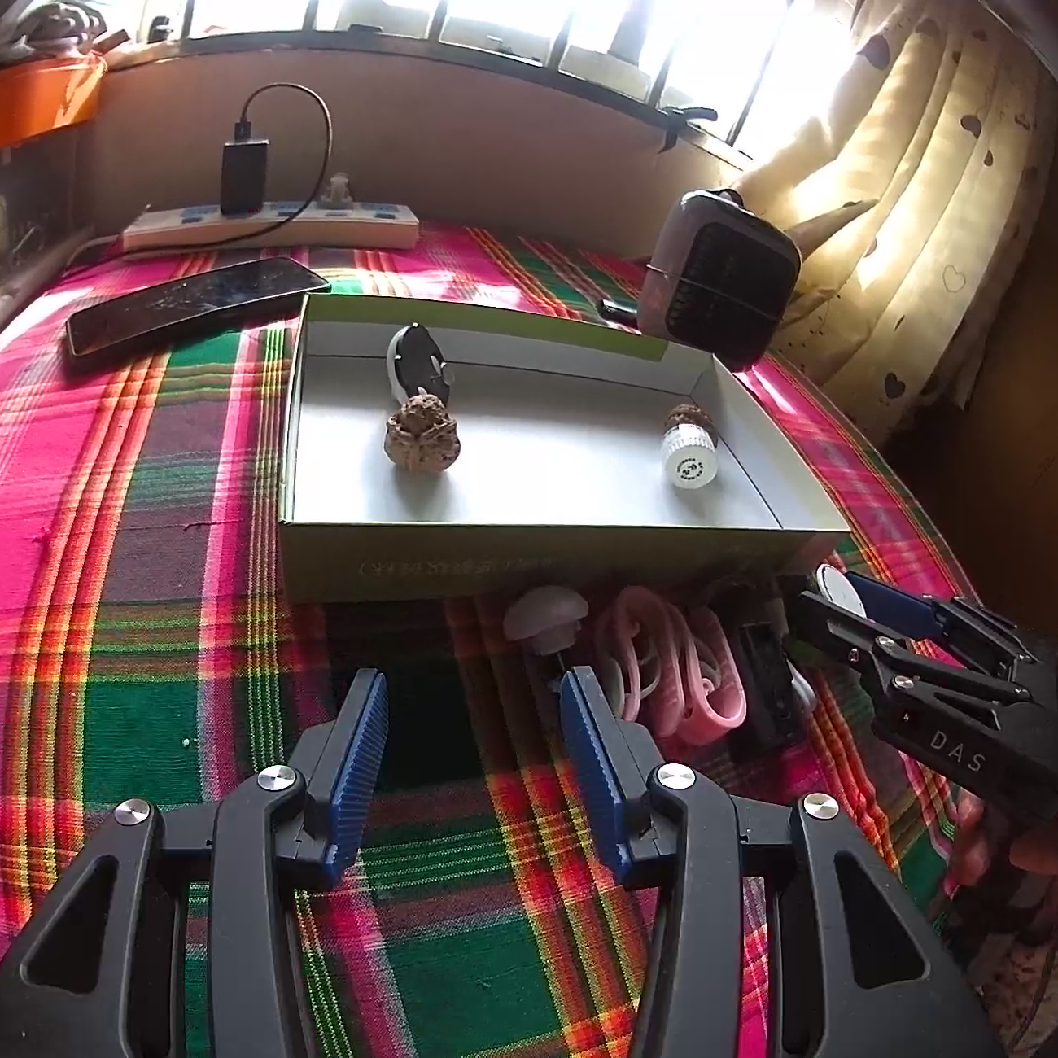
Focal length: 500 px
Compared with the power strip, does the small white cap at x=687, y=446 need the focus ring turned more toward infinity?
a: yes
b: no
b
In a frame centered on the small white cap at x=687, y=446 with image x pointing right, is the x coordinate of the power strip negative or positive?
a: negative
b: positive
a
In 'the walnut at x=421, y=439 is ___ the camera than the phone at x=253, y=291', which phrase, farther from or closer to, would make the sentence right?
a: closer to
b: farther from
a
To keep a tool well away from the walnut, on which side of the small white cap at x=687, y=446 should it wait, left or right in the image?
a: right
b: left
a
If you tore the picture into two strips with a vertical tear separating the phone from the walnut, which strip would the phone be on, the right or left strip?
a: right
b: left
b
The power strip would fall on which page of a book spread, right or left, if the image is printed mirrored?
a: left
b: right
b
